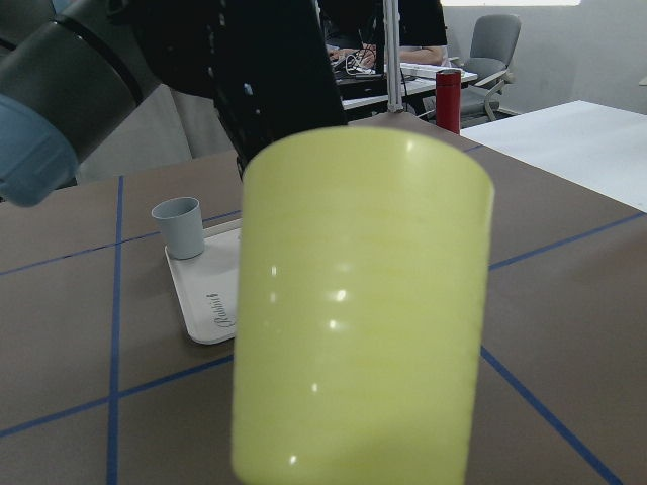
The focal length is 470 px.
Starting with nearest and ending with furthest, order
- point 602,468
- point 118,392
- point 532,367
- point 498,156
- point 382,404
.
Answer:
point 382,404, point 602,468, point 532,367, point 118,392, point 498,156

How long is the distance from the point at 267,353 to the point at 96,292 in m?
0.696

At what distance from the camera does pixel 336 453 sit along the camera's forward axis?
0.109 metres

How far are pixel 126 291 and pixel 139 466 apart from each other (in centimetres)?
33.0

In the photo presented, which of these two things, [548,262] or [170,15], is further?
[548,262]

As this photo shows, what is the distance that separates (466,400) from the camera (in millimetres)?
125

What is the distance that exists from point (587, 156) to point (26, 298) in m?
1.257

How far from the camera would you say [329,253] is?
118 mm

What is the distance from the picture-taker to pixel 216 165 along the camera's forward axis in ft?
3.862

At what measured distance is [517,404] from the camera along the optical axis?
45.3 cm

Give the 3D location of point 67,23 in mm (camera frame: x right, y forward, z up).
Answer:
(-166, 301, 141)

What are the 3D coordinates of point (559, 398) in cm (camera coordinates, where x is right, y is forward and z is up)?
(22.8, 45.3, -15.3)

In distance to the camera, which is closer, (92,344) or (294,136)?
(294,136)

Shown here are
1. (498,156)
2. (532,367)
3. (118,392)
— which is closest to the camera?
(532,367)

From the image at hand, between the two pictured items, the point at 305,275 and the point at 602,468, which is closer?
the point at 305,275

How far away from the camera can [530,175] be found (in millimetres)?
895

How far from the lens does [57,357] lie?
0.602 metres

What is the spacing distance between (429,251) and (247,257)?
0.168ft

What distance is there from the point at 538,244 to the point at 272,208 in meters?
0.652

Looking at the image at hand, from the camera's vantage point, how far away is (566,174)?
3.610 ft

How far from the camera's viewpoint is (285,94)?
21.7cm

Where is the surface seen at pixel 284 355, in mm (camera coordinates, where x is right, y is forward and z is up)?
(-10, 117, -29)
